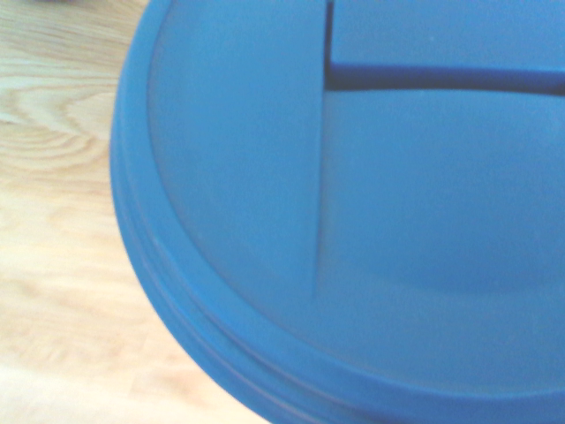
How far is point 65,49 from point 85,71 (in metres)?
0.028

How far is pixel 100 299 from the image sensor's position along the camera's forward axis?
13.08 inches

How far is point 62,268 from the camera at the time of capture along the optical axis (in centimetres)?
34.0

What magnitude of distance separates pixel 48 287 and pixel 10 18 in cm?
23.0

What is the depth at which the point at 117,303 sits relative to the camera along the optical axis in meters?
0.331

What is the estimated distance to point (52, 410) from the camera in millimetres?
304

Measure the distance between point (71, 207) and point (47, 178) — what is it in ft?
0.094

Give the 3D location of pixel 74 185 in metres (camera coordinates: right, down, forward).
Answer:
(-0.142, -0.015, 0.365)

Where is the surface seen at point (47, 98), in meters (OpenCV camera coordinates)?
(-0.174, -0.080, 0.397)

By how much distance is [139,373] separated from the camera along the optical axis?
314 mm

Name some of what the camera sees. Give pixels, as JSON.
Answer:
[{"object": "blue lid", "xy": [354, 220]}]

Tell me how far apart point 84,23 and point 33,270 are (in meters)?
0.206

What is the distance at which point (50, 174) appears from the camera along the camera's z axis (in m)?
0.369

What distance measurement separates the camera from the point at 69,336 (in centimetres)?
32.2

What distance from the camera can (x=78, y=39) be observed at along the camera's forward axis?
42.1 centimetres
